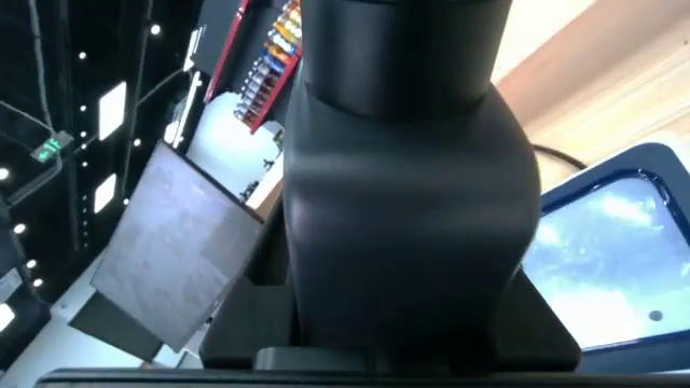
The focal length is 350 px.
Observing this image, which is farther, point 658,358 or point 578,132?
point 578,132

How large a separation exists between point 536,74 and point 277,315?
1.295 ft

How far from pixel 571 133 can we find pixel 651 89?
5.5 centimetres

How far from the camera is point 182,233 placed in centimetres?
66.7

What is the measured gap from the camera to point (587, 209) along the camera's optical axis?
0.157m

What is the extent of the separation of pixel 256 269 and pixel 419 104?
56mm

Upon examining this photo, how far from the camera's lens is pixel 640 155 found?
0.146 metres

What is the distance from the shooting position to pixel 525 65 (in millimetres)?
398

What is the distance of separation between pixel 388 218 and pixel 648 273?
130mm

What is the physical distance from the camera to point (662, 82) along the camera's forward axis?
236 millimetres

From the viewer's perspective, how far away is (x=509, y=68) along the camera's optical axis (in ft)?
1.356

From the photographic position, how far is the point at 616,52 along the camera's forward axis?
0.942 feet

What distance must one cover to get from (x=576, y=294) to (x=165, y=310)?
817 millimetres

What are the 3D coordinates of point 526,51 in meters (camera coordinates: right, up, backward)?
(0.206, 0.161, -0.397)

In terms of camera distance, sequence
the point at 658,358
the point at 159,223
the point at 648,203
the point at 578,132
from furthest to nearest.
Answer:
the point at 159,223, the point at 578,132, the point at 648,203, the point at 658,358

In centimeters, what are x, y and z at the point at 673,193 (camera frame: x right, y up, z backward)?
(12.2, 0.0, -13.1)

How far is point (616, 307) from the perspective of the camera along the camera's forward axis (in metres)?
0.130

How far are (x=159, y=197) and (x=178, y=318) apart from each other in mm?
292

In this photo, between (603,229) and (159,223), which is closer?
(603,229)

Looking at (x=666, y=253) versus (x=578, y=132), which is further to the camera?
(x=578, y=132)

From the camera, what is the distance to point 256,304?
0.252 feet

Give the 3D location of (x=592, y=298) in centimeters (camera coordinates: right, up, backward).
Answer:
(9.8, -4.2, -13.9)

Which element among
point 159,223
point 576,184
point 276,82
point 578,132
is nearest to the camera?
point 576,184
